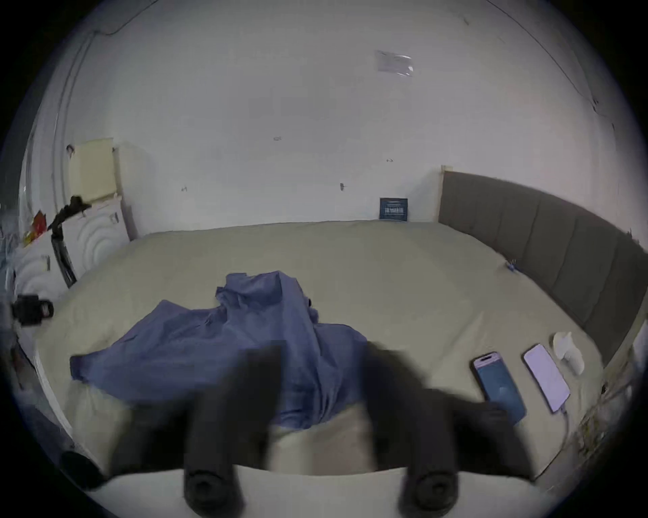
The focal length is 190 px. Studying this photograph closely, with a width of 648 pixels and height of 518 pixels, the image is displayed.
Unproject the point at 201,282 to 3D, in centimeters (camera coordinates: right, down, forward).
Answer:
(-35.1, 6.5, 47.5)

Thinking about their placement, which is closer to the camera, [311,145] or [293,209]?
[311,145]

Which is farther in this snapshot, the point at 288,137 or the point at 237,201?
the point at 237,201

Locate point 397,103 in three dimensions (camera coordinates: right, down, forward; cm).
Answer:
(40.8, -86.8, 78.5)

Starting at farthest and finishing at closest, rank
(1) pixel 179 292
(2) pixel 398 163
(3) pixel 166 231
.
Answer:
(3) pixel 166 231, (2) pixel 398 163, (1) pixel 179 292

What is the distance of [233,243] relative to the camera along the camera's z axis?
2.442ft

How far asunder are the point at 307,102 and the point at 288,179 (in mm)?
449

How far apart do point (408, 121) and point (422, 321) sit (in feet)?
3.49

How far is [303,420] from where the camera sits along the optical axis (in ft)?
0.55

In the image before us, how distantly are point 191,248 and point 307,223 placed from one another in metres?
0.58

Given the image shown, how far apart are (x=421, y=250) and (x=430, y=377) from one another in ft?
1.56

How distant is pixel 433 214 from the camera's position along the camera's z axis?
107.7cm

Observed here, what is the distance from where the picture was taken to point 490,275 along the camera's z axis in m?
0.43

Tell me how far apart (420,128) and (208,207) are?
4.424ft

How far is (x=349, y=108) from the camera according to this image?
0.81 metres

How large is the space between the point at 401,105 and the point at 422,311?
1.08m

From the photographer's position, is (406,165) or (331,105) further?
(406,165)

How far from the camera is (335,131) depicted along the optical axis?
868mm

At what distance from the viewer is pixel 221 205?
101.3cm

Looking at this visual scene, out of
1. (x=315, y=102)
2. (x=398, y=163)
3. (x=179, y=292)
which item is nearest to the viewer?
(x=179, y=292)

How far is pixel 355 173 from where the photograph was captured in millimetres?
970

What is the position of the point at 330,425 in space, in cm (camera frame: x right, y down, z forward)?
(0.7, 19.4, 17.0)

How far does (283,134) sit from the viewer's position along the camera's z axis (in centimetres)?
86.4
